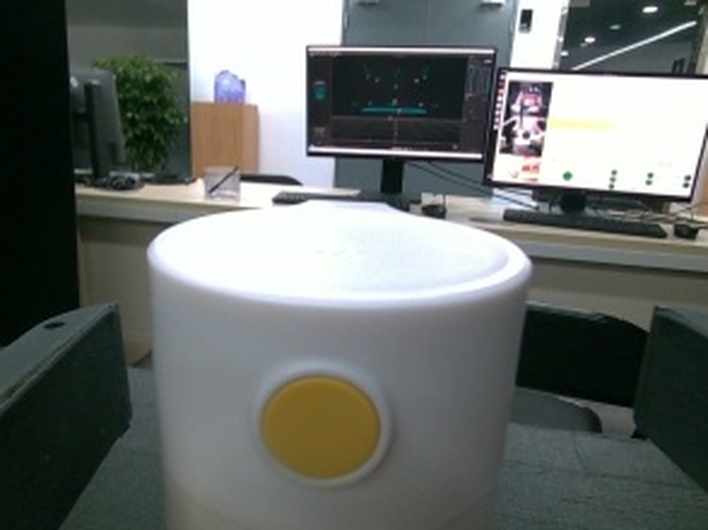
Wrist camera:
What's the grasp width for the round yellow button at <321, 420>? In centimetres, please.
1.4 centimetres.
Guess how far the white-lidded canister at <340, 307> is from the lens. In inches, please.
2.3 inches.
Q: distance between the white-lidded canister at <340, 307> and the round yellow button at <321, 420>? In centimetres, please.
1.4 centimetres.
